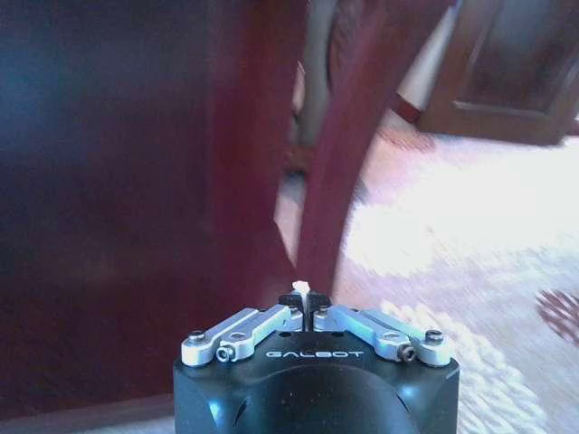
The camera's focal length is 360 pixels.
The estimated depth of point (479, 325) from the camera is 85 cm.
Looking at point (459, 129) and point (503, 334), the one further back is point (459, 129).
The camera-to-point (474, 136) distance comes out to 182 cm.
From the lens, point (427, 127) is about 180 cm away.
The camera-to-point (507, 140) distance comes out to 184 cm.
